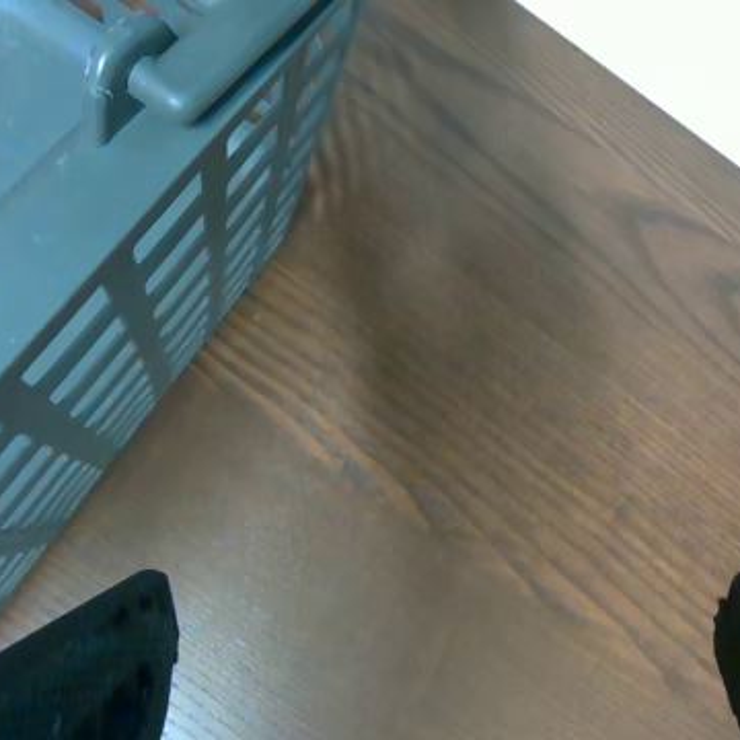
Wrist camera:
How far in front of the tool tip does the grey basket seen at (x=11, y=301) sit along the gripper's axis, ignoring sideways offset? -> The grey basket seen at (x=11, y=301): 1.7 cm.
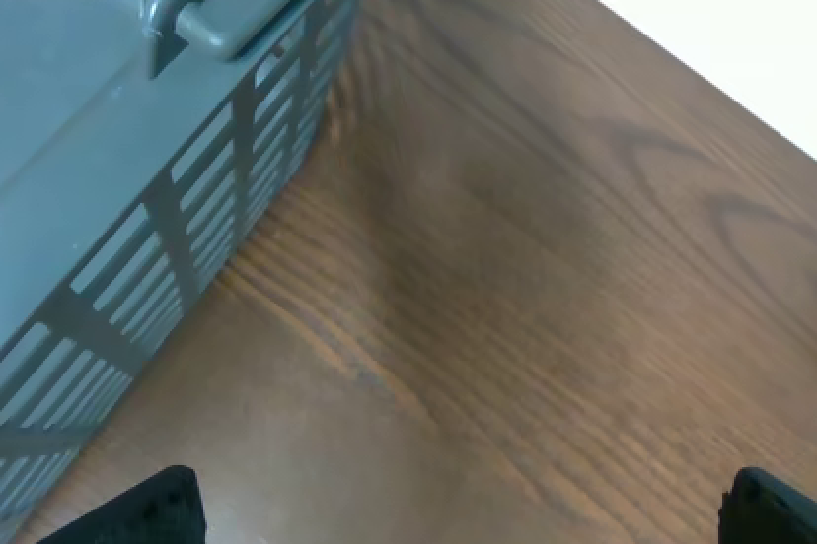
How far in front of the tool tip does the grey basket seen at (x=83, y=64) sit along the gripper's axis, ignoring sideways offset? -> The grey basket seen at (x=83, y=64): 29.9 cm.
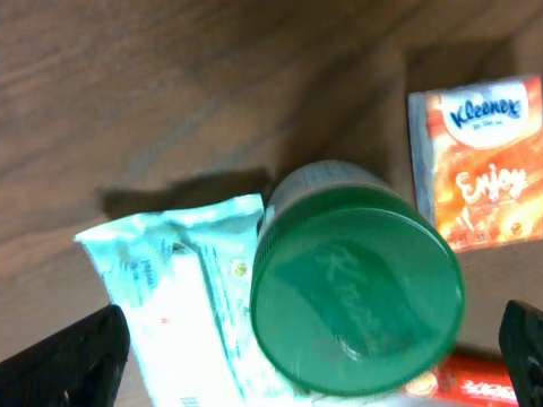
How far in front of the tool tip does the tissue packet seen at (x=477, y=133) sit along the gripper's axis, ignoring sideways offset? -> The tissue packet seen at (x=477, y=133): 7.9 cm.
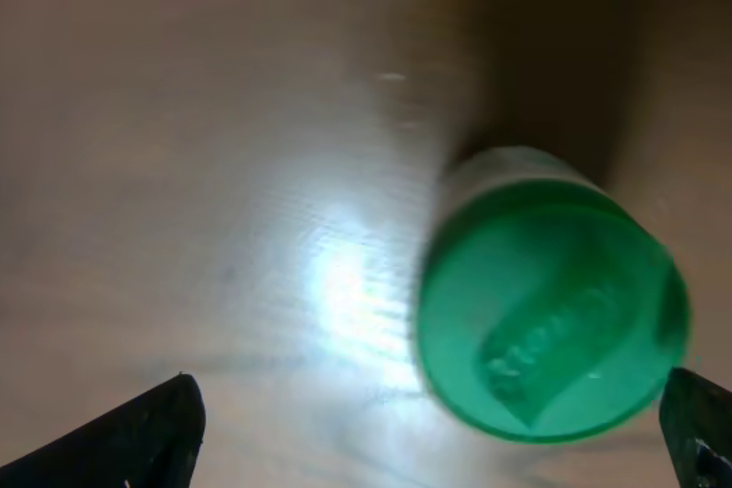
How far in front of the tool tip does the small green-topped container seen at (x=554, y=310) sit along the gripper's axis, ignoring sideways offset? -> The small green-topped container seen at (x=554, y=310): 1.3 cm.
